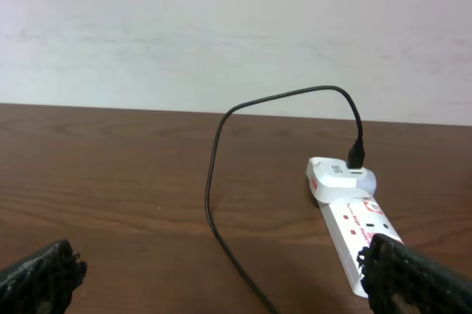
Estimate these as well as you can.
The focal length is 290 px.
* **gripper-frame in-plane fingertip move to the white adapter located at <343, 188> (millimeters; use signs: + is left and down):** [-143, 94]
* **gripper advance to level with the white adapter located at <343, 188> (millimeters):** 210
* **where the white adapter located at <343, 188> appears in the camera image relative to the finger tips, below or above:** above
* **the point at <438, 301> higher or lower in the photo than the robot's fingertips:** lower
